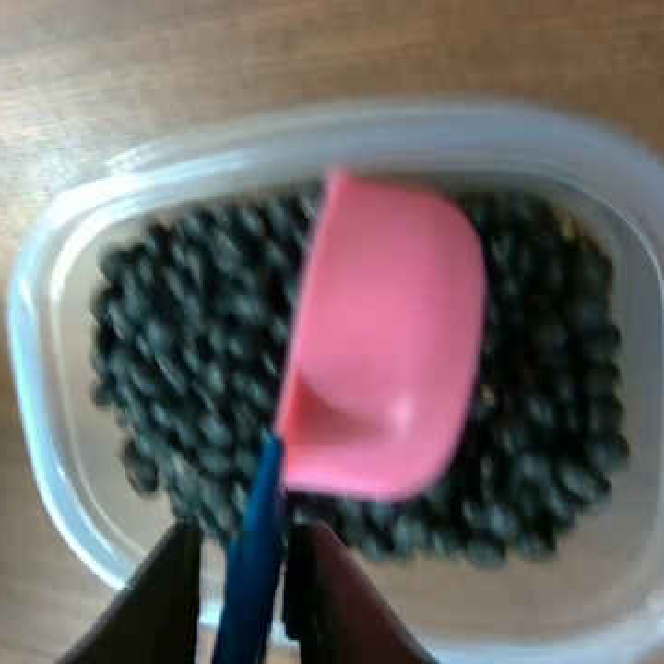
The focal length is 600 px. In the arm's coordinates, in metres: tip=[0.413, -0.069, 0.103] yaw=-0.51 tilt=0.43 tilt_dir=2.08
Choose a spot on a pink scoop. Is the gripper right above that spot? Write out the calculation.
Pink scoop: at (382, 356)
Where the gripper would land: (309, 468)
Offset right in the picture ≈ 0.014 m
Offset up in the picture ≈ 0.024 m
Picture right, in the arm's axes = (cos(yaw), sin(yaw)) = (cos(-0.51), sin(-0.51)) = (0.873, -0.488)
Picture up, in the arm's axes = (-sin(yaw), cos(yaw)) = (0.488, 0.873)
Move = offset right · picture right + offset up · picture up = 0.014 · (0.873, -0.488) + 0.024 · (0.488, 0.873) = (0.024, 0.014) m
Target = tip + move = (0.413, -0.069) + (0.024, 0.014) = (0.437, -0.055) m
Length of the move = √(0.024² + 0.014²) = 0.028 m
Lined up (within 0.02 m)? 0.028 ≥ 0.02, so no
